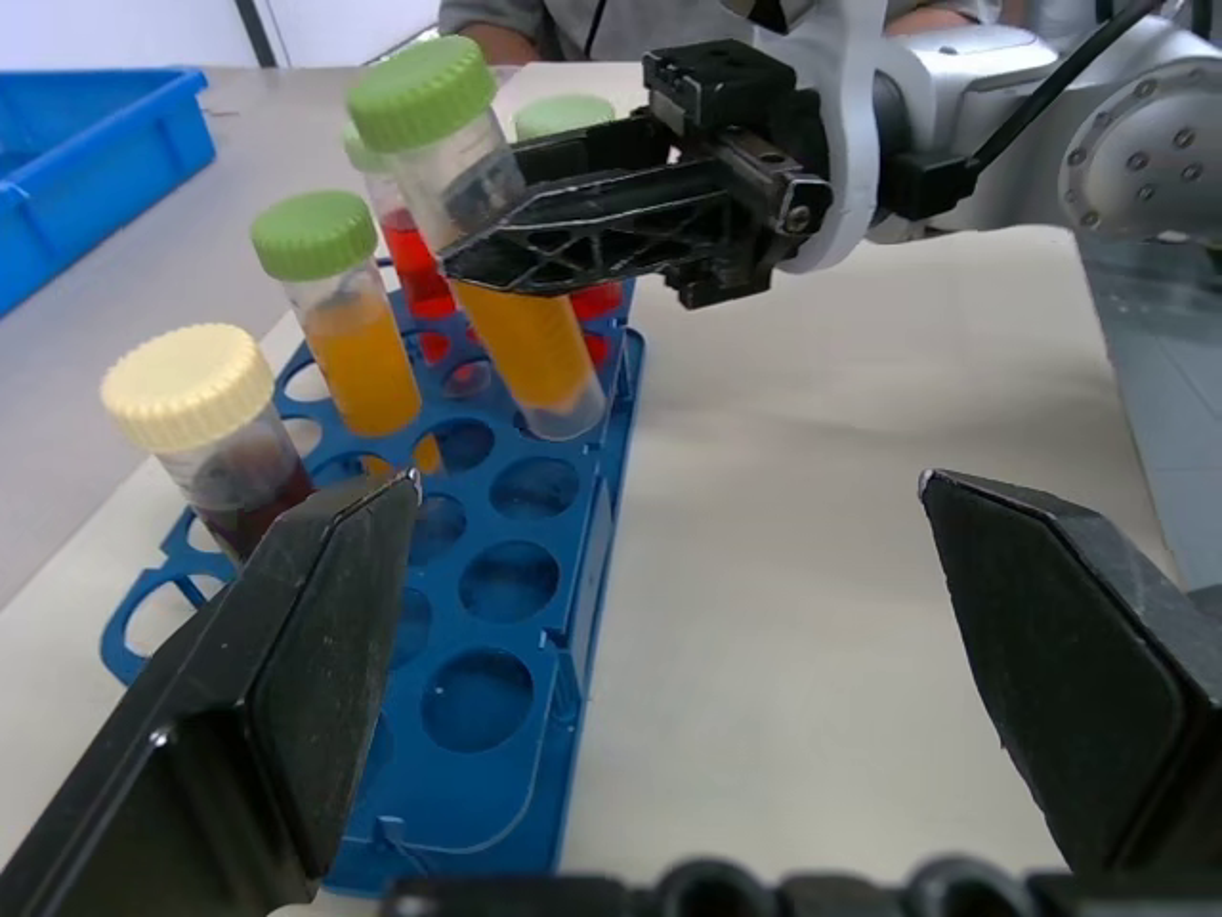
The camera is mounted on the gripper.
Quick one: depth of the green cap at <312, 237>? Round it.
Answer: 8in
